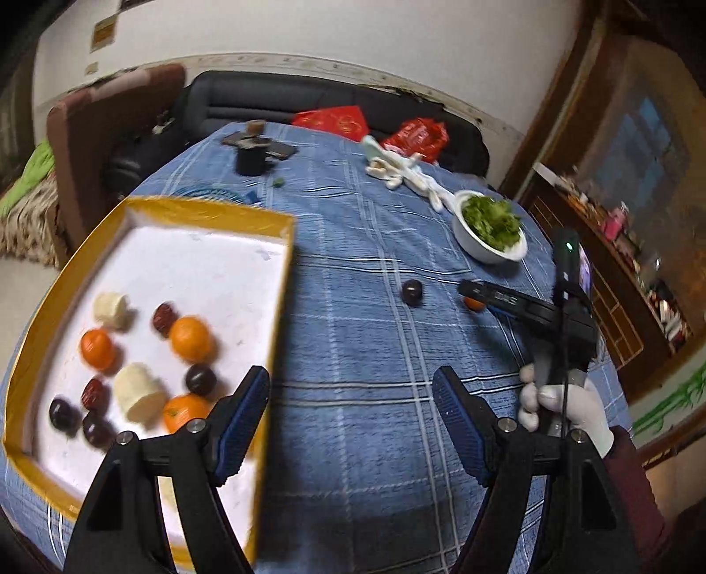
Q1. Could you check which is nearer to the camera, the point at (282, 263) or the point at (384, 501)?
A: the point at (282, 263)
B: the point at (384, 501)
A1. B

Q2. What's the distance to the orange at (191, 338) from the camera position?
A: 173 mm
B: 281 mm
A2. A

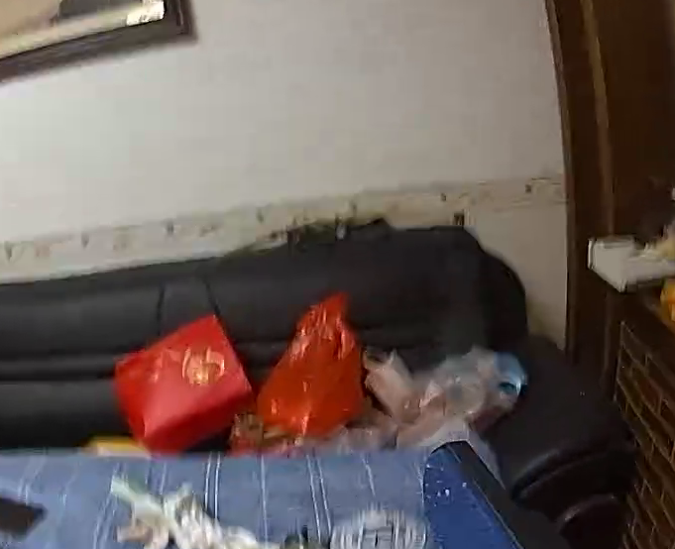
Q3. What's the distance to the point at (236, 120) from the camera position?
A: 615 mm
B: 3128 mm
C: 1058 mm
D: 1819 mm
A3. D

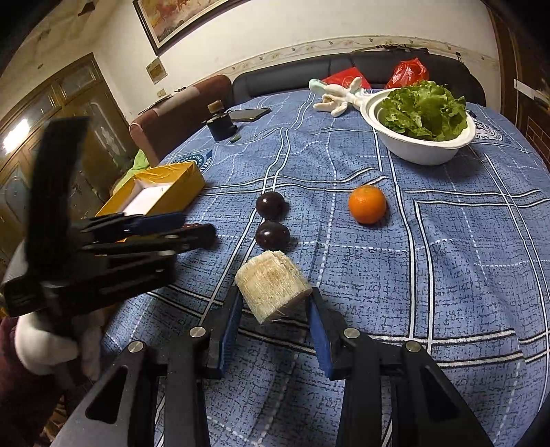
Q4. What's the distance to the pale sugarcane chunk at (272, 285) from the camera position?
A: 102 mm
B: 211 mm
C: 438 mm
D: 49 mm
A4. A

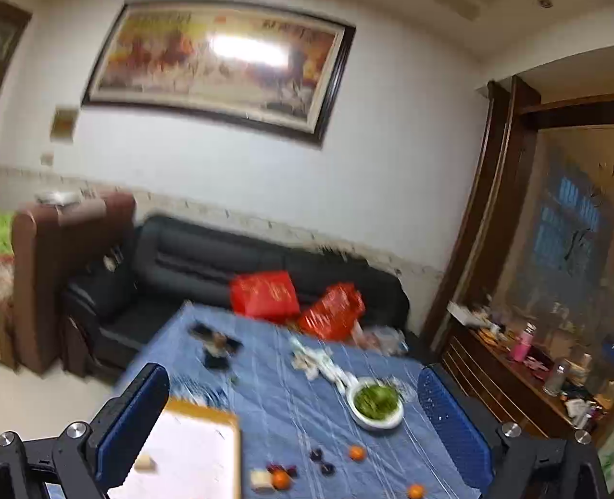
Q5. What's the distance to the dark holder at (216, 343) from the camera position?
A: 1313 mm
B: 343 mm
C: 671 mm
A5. C

